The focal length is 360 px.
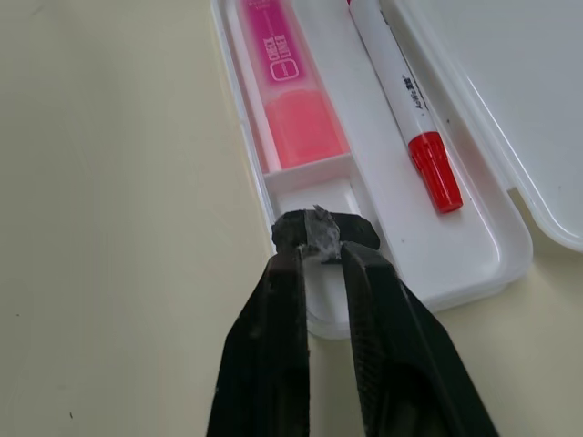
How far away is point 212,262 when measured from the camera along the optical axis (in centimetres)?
14.1

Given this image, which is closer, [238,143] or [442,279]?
[442,279]

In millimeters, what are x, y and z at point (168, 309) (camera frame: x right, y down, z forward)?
(-45, 34, 135)

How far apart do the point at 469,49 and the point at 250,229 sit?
0.126 meters

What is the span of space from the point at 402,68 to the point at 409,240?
0.252ft

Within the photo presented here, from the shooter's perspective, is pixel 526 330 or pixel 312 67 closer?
pixel 526 330

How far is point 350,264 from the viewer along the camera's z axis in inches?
3.56

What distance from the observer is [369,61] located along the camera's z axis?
0.570 ft

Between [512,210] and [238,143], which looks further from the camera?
[238,143]

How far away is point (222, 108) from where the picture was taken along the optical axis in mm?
170

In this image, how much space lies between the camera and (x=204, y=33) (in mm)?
189

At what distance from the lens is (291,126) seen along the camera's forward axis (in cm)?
14.6

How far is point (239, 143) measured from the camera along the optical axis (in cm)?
16.2

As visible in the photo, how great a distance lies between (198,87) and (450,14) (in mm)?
125

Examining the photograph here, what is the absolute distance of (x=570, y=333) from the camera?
4.79 inches

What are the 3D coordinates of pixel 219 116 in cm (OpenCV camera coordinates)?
(-3.1, -4.8, 16.9)

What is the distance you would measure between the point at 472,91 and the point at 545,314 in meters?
0.093

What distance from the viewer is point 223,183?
15.4 centimetres

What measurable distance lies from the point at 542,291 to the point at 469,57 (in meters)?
0.103

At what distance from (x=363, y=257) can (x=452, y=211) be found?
7.3cm

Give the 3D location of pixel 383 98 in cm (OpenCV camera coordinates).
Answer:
(4.5, -5.5, 16.5)
